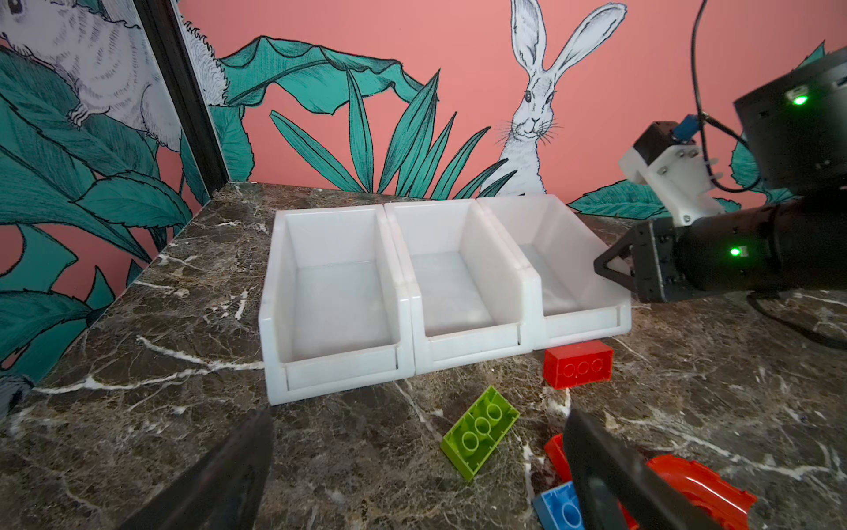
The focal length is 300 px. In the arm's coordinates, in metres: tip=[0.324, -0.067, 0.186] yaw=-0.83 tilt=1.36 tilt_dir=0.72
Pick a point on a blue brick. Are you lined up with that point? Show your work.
Blue brick: at (557, 505)
Spot straight below the gripper: below the picture
Gap right in the picture ≈ 0.121 m
Gap up in the picture ≈ 0.018 m
Picture right, in the arm's axes = (cos(yaw), sin(yaw)) = (cos(-0.83), sin(-0.83)) = (0.675, -0.738)
Picture up, in the arm's axes = (-sin(yaw), cos(yaw)) = (0.738, 0.675)
Move = gap right · picture right + gap up · picture up = 0.121 · (0.675, -0.738) + 0.018 · (0.738, 0.675) = (0.095, -0.077) m
Target = tip + move = (0.324, -0.067) + (0.095, -0.077) = (0.419, -0.144) m
Length of the move = √(0.095² + (-0.077)²) = 0.122 m
Lined up (within 0.02 m)? 0.122 ≥ 0.02, so no
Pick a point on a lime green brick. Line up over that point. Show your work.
Lime green brick: at (469, 442)
Spot straight below the gripper: below the picture
Gap right in the picture ≈ 0.062 m
Gap up in the picture ≈ 0.056 m
Picture right, in the arm's axes = (cos(yaw), sin(yaw)) = (cos(-0.83), sin(-0.83)) = (0.675, -0.738)
Picture up, in the arm's axes = (-sin(yaw), cos(yaw)) = (0.738, 0.675)
Move = gap right · picture right + gap up · picture up = 0.062 · (0.675, -0.738) + 0.056 · (0.738, 0.675) = (0.083, -0.008) m
Target = tip + move = (0.324, -0.067) + (0.083, -0.008) = (0.407, -0.075) m
Length of the move = √(0.083² + (-0.008)²) = 0.083 m
Lined up already (within 0.02 m)? 0.083 ≥ 0.02, so no
